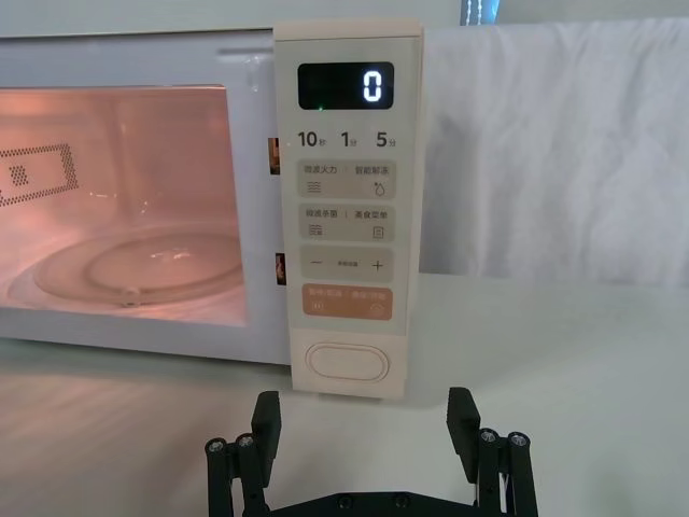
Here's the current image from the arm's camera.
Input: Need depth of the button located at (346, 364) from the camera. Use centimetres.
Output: 29.2 centimetres
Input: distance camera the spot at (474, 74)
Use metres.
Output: 0.540 metres
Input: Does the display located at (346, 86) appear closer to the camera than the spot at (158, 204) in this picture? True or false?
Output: True
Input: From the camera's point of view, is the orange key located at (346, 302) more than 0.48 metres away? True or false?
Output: False
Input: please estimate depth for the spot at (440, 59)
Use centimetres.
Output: 54.3 centimetres
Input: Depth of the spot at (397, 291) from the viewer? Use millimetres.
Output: 267 millimetres
